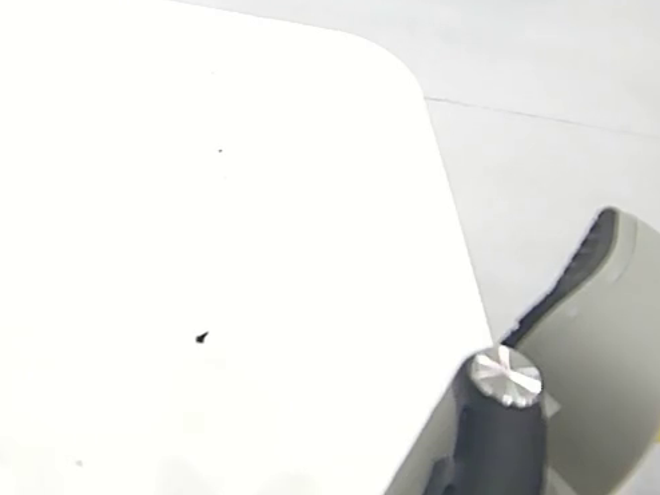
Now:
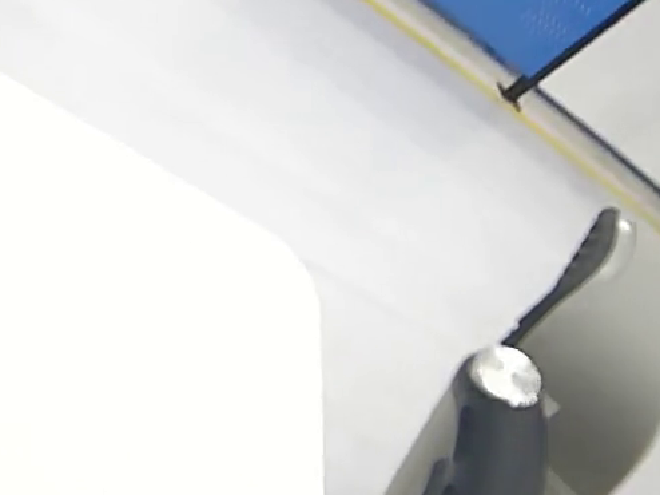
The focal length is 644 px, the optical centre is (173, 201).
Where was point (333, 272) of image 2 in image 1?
[484, 105]
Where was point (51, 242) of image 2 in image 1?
[100, 108]
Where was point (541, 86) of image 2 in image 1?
out of view
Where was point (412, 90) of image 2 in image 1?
out of view
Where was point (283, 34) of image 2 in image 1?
out of view
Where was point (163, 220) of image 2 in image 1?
[216, 56]
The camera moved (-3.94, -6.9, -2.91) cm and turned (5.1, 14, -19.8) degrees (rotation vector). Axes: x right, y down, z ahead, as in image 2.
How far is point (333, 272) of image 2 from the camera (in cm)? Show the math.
Same point in image 1: (484, 105)
Lens distortion: too large to triangulate
Estimated depth ≈ 155.9 cm
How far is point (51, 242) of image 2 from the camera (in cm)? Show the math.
Same point in image 1: (100, 108)
Lens distortion: small
Without the rotation = (100, 108) rotated by (-5.1, -14, 19.8) degrees = (-34, 114)
Disparity in y = 114 - 242 = -128 px
Pixels from centre = 114 - 201 = -87 px
Depth = (focal length · move down - pixels from centre · move ahead) / disparity = (644 · (-6.9) - (-87) · (-2.91)) / (-128) = (-4443.6 - 253.17) / (-128) = -4696.77 / (-128) = 36.7 cm
